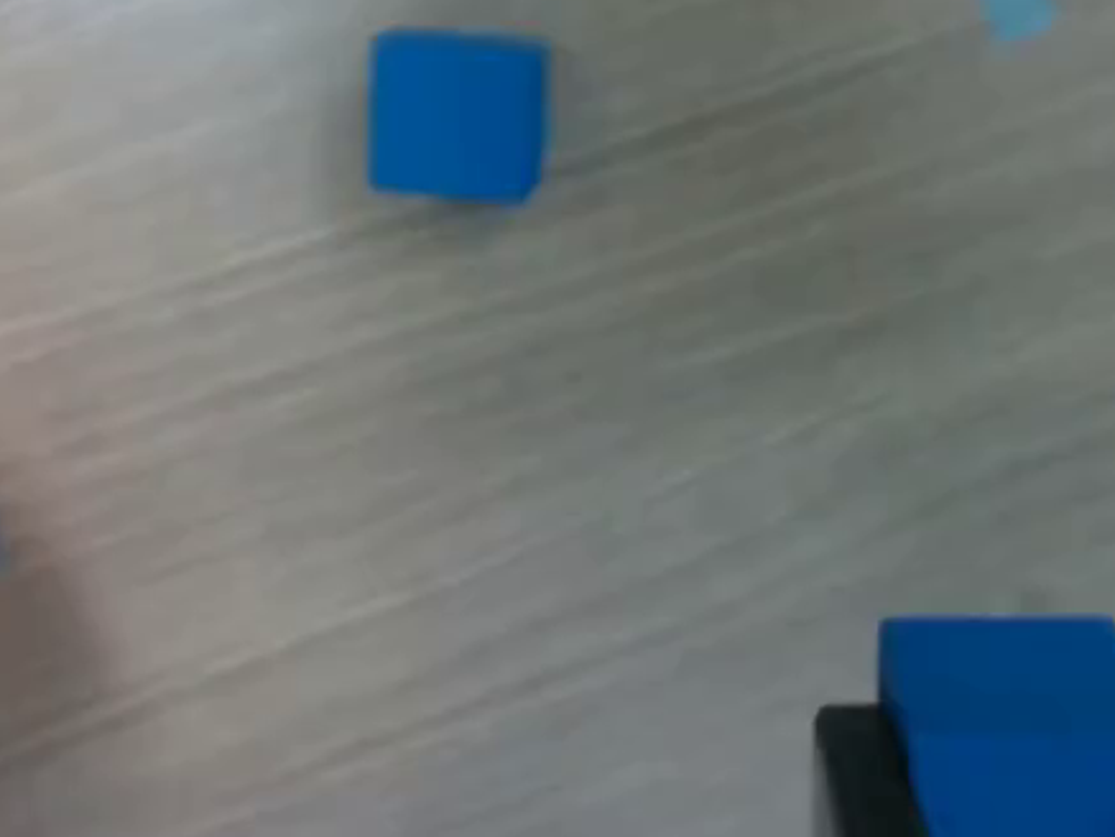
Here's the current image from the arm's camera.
**Question:** Could you tell me whether the blue cube at (457, 100) would fit into a gap 1.5 cm wide? (yes/no)
**Answer:** no

